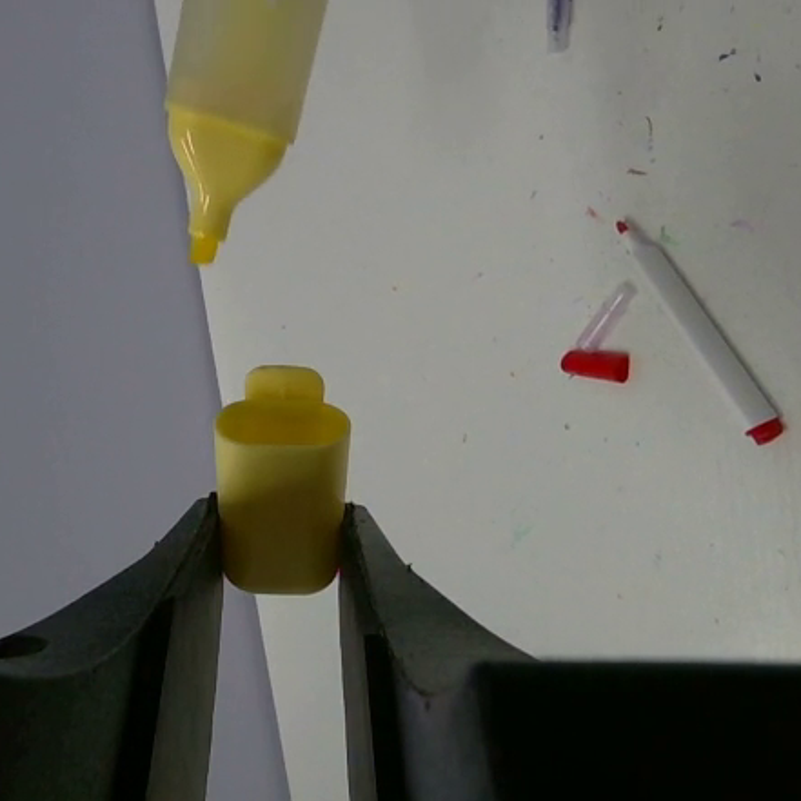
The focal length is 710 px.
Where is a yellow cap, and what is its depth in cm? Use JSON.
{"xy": [284, 440], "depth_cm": 12.2}
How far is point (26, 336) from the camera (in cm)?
62.5
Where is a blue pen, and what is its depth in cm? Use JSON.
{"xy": [562, 26], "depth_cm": 32.2}
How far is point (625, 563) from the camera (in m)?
0.344
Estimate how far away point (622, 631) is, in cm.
35.3
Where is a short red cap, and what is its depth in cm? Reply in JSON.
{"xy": [591, 365], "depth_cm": 33.4}
